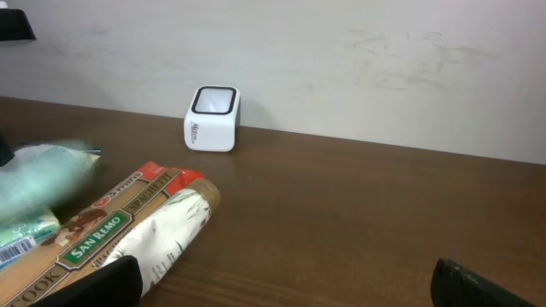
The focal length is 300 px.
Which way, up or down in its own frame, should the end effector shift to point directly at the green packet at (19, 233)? down
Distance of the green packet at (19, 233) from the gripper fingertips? approx 30.7 cm
